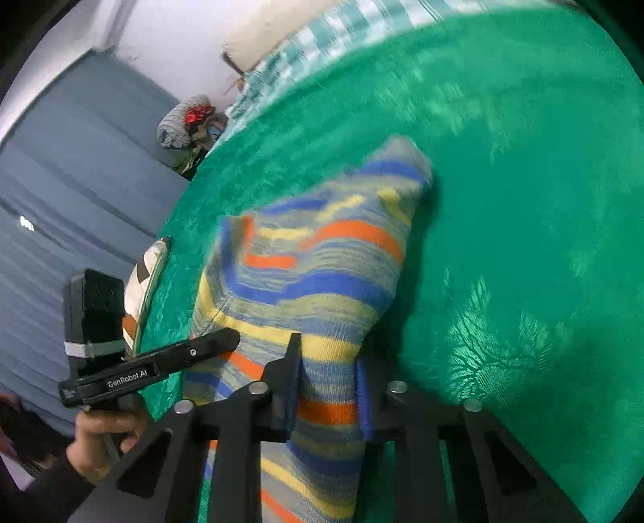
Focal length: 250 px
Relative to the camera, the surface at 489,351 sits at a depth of 7.9 cm.
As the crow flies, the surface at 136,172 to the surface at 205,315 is 203.5 cm.
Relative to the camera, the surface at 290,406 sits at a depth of 7.2 cm.
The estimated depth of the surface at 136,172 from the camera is 138.5 cm.
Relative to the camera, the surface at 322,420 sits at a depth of 8.5 cm.
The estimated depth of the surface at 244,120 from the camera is 100.6 cm.
